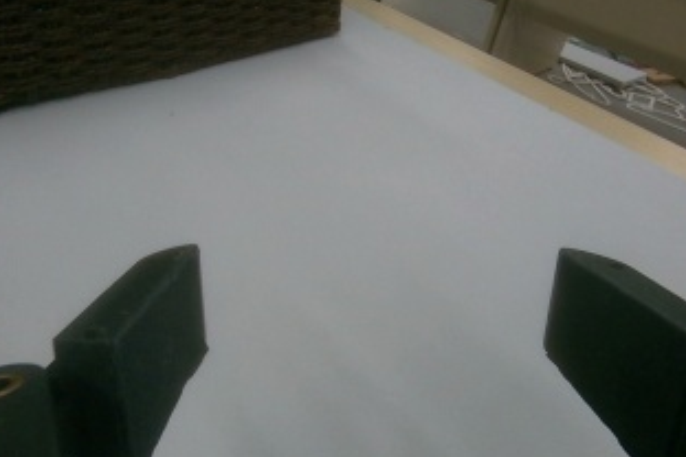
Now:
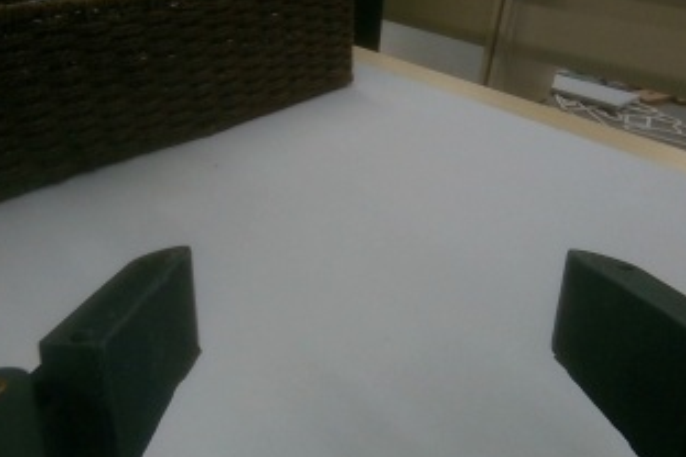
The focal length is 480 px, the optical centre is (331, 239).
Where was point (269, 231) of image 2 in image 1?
[217, 198]
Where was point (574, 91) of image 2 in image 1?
[582, 62]
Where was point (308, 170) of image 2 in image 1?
[273, 129]
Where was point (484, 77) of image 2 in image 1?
[491, 38]
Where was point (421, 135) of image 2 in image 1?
[403, 101]
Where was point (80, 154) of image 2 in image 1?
[15, 86]
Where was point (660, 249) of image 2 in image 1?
[637, 260]
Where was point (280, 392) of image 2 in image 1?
[195, 389]
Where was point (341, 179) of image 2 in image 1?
[308, 143]
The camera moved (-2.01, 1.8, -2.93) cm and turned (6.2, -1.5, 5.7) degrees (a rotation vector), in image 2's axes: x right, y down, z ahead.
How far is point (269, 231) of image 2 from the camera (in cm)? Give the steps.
In image 1: (217, 198)
Lens distortion: small
Without the rotation = (217, 198) rotated by (-6.2, 1.5, -5.7) degrees = (230, 261)
Parallax in x = 230 − 269 = -39 px
Pixels from centre = 230 − 331 = -101 px
Depth = (focal length × move right − pixels from centre × move ahead) ÷ parallax = (480 × (-2.01) − (-101) × (-2.93)) ÷ (-39) = (-964.8 − 295.93) ÷ (-39) = -1260.73 ÷ (-39) = 32.3 cm
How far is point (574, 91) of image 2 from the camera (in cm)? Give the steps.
In image 1: (582, 62)
Lens distortion: small
Without the rotation = (582, 62) rotated by (-6.2, 1.5, -5.7) degrees = (573, 93)
Parallax in y = 93 − 91 = 2 px, too small to triangulate
Depth ≈ 225.3 cm
